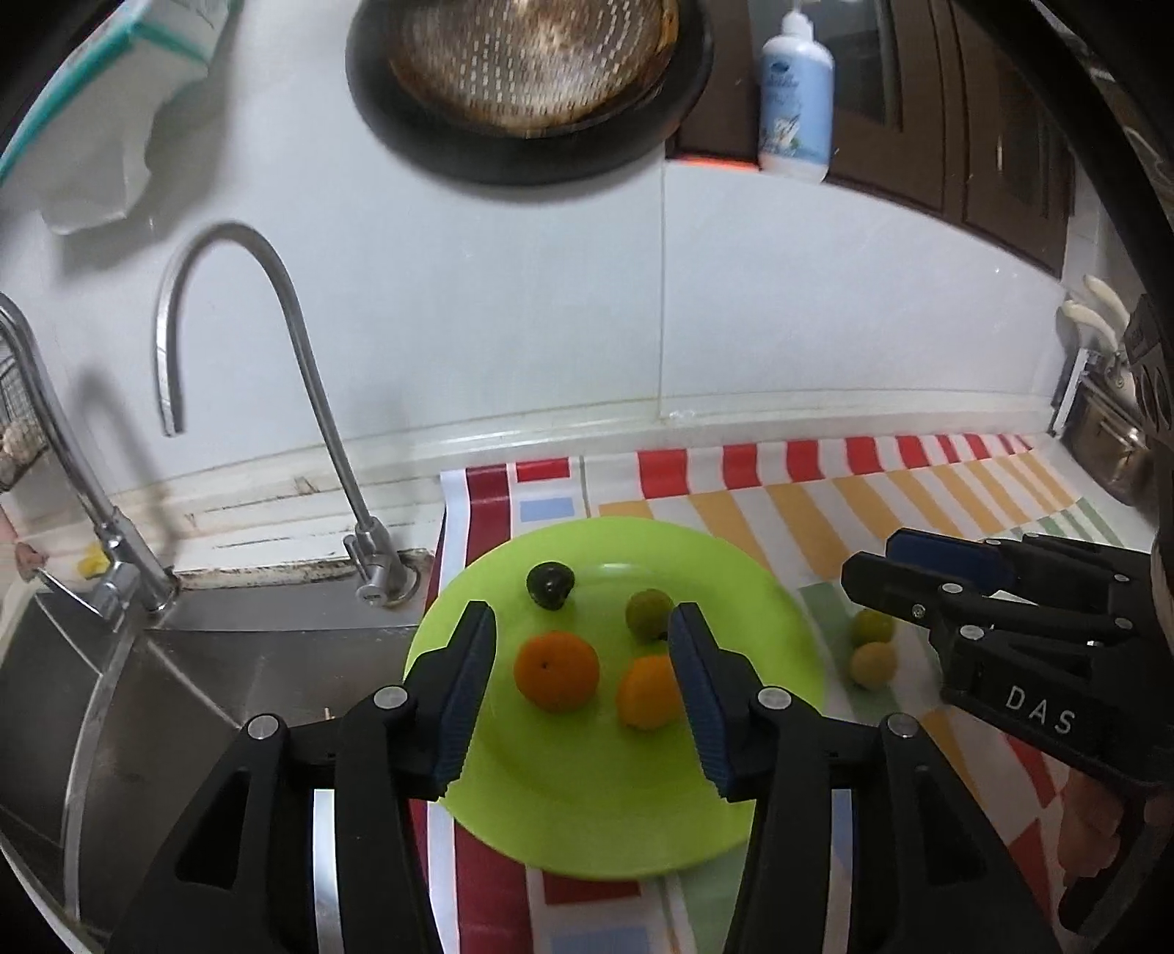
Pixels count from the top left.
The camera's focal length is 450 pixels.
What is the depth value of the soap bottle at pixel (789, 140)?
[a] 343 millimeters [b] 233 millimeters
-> b
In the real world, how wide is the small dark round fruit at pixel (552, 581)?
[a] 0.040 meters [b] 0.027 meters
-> b
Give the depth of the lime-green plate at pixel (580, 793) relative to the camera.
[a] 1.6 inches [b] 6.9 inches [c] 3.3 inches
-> b
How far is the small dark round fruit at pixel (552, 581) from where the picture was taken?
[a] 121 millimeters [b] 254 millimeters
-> b
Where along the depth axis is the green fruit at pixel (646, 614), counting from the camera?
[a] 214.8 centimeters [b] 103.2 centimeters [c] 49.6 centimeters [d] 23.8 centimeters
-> d
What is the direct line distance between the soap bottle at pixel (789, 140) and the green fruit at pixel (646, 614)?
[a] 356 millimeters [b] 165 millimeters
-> a
